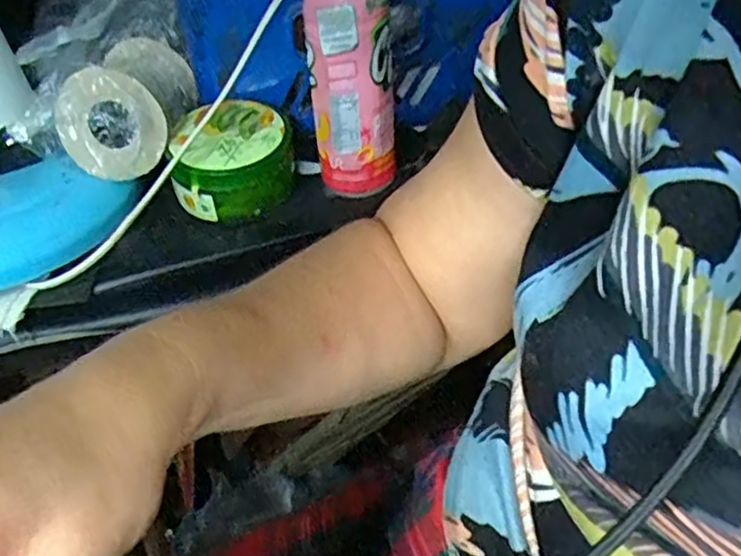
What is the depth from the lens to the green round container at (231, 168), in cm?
55.9
